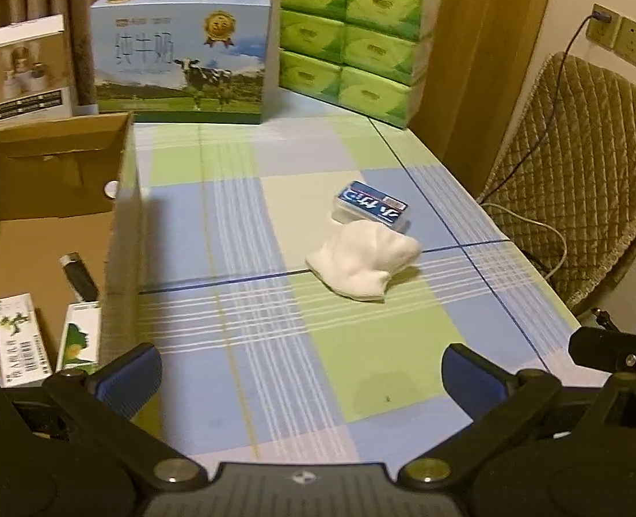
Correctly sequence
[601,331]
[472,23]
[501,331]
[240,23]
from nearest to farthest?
[601,331], [501,331], [240,23], [472,23]

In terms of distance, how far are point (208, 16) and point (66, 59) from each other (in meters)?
0.215

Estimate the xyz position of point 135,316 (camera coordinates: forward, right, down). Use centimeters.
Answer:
(36.0, -16.3, 5.3)

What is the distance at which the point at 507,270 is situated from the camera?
0.501m

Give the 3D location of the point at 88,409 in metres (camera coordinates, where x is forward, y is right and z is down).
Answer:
(0.075, -0.046, 0.031)

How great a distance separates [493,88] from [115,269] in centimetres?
100.1

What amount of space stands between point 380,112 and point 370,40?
13.2 centimetres

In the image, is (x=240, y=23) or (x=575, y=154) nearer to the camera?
(x=240, y=23)

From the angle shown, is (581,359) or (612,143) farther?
(612,143)

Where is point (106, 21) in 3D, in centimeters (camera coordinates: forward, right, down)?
(50.6, -30.8, -34.6)

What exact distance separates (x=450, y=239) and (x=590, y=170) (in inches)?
20.14

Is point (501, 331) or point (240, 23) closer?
point (501, 331)

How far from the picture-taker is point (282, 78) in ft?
2.554

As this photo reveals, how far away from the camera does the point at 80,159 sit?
0.409m

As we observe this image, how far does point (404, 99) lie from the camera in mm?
683

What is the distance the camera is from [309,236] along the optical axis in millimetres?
496

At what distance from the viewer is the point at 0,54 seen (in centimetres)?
41.9

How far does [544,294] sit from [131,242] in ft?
1.523

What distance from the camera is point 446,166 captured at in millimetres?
1079

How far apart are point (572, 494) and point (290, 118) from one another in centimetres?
71.3

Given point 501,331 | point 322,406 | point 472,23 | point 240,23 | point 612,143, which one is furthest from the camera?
point 472,23

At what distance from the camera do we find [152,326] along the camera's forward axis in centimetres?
37.5

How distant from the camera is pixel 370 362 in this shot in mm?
381
